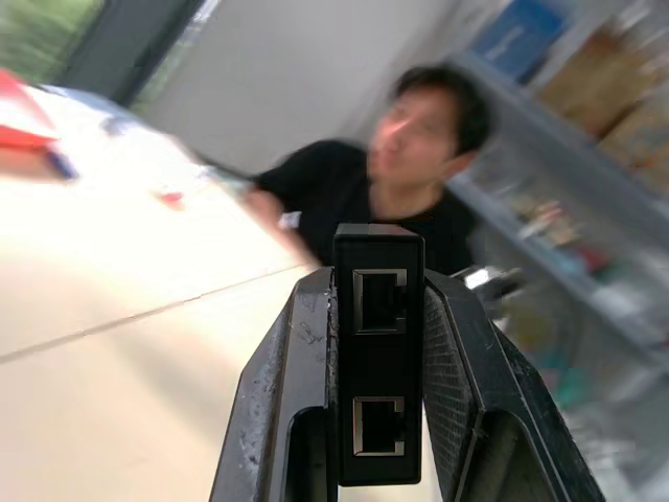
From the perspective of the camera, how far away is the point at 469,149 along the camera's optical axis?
0.796 m

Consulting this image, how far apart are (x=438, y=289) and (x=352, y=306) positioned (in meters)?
0.018

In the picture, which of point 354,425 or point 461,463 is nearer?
point 461,463

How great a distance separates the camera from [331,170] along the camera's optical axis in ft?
2.949

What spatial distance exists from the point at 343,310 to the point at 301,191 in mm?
846

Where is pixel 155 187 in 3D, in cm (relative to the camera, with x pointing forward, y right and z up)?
(50.8, -22.1, 8.1)

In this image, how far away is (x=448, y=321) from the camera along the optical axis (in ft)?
0.238

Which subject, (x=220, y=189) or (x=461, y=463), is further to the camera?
(x=220, y=189)

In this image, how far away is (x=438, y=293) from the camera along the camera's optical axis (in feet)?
0.266

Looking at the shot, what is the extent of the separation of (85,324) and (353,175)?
68.6cm

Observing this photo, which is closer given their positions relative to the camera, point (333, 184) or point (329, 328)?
point (329, 328)

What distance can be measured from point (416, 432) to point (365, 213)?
2.601 ft

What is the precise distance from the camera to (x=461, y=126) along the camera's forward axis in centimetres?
77.8

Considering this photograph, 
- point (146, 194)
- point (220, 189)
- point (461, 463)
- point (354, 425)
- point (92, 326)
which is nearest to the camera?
point (461, 463)

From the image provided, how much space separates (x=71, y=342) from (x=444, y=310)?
0.257 m

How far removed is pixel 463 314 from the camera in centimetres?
7.4

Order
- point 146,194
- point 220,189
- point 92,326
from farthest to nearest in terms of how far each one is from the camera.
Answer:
point 220,189 → point 146,194 → point 92,326

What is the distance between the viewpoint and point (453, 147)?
791 mm

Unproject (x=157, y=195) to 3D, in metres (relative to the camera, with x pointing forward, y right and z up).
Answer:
(0.511, -0.219, 0.072)

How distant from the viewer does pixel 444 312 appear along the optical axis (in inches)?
2.95

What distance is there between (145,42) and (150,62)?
4.0 cm

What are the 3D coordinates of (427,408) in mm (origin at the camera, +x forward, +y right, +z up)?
(85, 19, -32)

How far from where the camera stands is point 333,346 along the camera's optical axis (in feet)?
0.223
